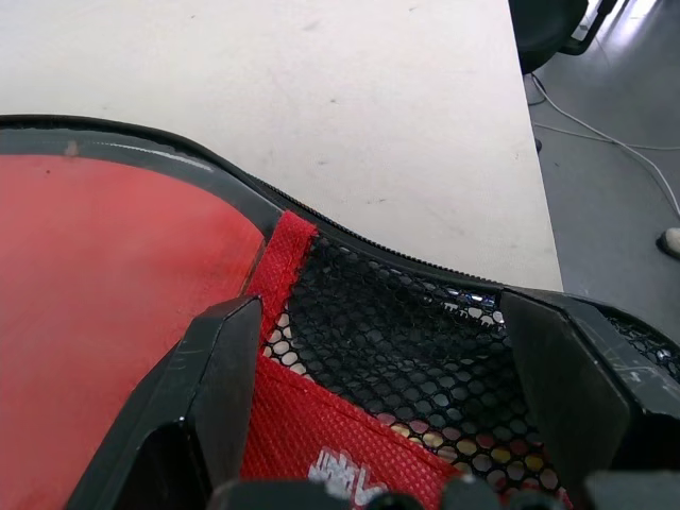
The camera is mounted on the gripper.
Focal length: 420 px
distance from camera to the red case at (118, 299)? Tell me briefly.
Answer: From the viewpoint of this photo, the red case at (118, 299) is 11.5 cm away.
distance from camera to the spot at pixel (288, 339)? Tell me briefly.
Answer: From the viewpoint of this photo, the spot at pixel (288, 339) is 11.0 cm away.
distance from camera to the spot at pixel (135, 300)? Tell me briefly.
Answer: From the viewpoint of this photo, the spot at pixel (135, 300) is 11.4 cm away.
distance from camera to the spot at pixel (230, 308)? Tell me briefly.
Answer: From the viewpoint of this photo, the spot at pixel (230, 308) is 8.9 cm away.
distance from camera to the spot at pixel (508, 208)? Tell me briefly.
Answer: From the viewpoint of this photo, the spot at pixel (508, 208) is 16.1 cm away.
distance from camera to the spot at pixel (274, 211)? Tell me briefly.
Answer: From the viewpoint of this photo, the spot at pixel (274, 211) is 13.2 cm away.
